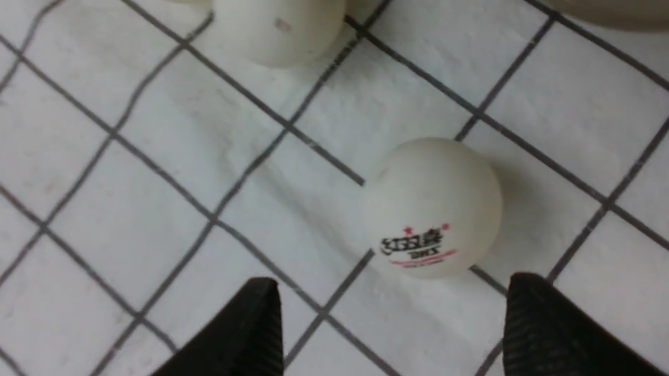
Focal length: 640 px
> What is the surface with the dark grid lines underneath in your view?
The white ball with red and black printing is lying on it, and it is underneath another pale rounded object too.
> how wide would u say the logo ball located at (432, 207) is
I need it in m.
It's about 0.039 meters across.
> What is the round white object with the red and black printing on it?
It looks like a table tennis ball.
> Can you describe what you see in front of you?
I'm looking down at a white, slightly wrinkled cloth-like surface with a dark grid pattern. A pale ball with printed markings sits on it between the dark tips of my gripper. Other pale rounded objects are partly visible along the top edge.
